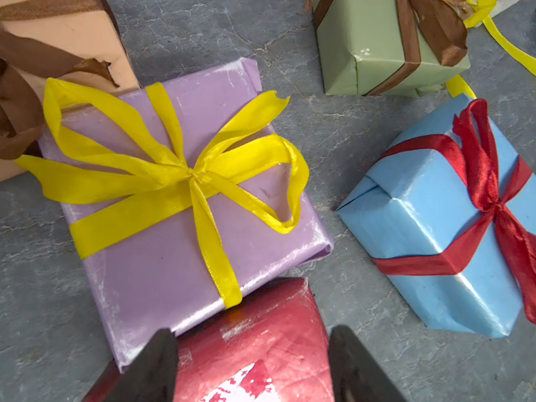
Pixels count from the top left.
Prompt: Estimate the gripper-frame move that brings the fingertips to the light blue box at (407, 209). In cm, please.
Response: Shift 11.6 centimeters right, 2.6 centimeters down and 11.8 centimeters forward.

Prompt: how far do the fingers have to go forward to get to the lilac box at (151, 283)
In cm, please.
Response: 5.4 centimeters from the fingertips.

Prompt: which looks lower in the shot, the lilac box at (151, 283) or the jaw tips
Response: The jaw tips are lower in the shot.

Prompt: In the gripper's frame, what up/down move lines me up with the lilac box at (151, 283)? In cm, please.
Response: The up/down offset of the lilac box at (151, 283) from the tool axis, in the gripper's own frame, is 2.9 centimeters down.

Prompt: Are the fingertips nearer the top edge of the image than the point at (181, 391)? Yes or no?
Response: Yes.

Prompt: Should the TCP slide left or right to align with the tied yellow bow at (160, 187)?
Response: Left, no doubt.

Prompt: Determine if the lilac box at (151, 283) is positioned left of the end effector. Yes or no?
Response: Yes

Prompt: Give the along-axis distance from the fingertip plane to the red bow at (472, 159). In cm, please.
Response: 14.6 centimeters forward.

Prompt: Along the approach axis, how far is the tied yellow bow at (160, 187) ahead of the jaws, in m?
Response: 0.080 meters.

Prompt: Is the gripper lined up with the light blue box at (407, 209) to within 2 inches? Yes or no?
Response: No

